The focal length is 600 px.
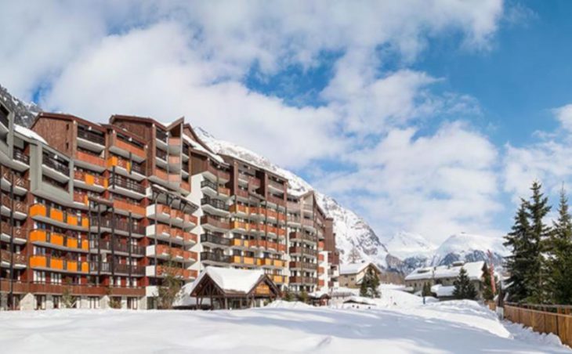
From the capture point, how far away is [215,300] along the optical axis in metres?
61.7

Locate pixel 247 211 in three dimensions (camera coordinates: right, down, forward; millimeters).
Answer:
(-4991, 4477, 79062)

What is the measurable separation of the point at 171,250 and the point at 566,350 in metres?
48.7

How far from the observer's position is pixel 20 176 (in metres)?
47.9

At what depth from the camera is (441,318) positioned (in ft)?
129

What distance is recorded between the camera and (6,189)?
151 ft

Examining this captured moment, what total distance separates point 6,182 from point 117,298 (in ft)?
57.7

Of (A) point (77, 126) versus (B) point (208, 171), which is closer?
(A) point (77, 126)

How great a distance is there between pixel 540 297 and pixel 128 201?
39370mm

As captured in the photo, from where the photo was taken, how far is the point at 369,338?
17.8m

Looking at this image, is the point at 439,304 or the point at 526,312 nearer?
the point at 526,312

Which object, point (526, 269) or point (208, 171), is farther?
point (208, 171)

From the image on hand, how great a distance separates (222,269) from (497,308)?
27.0 m

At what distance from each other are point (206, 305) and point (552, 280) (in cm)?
3409

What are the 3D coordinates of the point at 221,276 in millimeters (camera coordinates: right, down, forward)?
(-5758, 8899, 53625)

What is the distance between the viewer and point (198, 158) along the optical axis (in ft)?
239

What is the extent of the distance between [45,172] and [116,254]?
38.5ft

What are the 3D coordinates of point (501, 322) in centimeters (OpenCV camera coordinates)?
(1597, 1075, 4453)

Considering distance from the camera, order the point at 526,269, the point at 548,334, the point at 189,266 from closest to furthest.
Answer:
the point at 548,334, the point at 526,269, the point at 189,266

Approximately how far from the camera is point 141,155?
62.3m

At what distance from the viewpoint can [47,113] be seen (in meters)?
55.4

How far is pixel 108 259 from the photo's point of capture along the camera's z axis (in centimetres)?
5734

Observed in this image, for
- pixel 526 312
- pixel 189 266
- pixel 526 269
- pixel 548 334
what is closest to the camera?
pixel 548 334
